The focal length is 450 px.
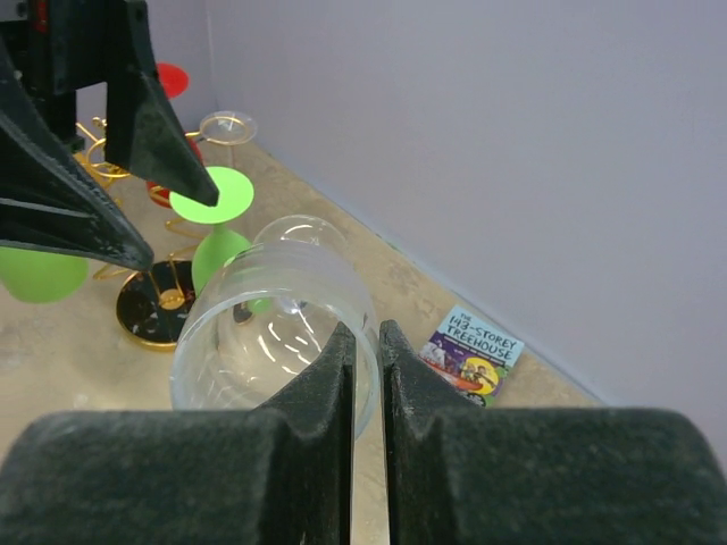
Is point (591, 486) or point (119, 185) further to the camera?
point (119, 185)

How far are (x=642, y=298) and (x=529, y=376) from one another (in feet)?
0.701

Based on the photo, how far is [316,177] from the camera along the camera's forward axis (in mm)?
889

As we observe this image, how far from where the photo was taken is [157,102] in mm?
262

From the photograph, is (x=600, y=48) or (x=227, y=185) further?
(x=600, y=48)

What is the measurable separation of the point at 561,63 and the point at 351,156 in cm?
38.6

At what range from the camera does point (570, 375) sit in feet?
2.418

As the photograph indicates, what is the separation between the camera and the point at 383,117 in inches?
27.76

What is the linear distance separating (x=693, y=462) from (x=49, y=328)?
0.771 m

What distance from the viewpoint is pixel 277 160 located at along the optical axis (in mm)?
925

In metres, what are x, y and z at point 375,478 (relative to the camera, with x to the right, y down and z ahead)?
(0.006, 0.265, 0.589)

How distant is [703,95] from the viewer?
44.2 centimetres

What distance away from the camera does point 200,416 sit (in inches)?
1.34

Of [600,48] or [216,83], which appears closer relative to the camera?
[600,48]

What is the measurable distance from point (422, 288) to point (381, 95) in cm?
32.6

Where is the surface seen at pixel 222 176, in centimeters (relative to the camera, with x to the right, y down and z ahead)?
(-14.5, -10.0, 43.4)

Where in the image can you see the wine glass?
(268, 329)

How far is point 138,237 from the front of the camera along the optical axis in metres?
0.218
